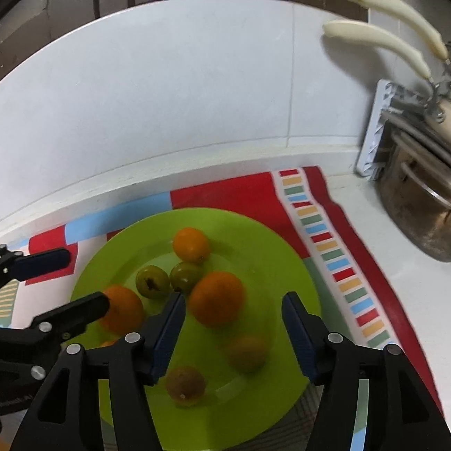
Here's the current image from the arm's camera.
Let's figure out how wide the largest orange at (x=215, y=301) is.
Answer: 4.2 centimetres
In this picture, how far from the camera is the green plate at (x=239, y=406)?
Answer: 11.0 centimetres
